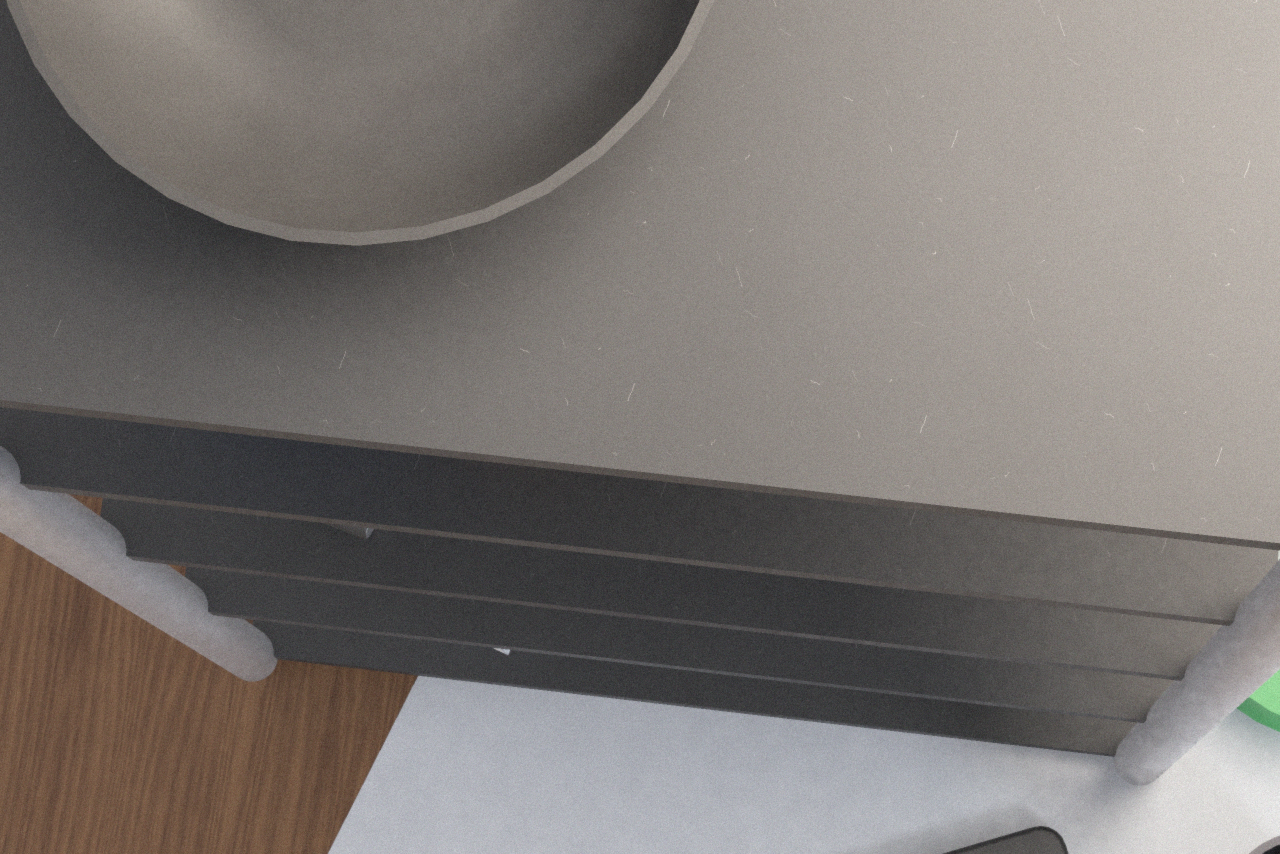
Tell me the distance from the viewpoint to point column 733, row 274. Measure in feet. 2.9 ft
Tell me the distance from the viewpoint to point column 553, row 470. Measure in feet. 3.3 ft
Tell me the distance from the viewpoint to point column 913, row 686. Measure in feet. 4.3 ft
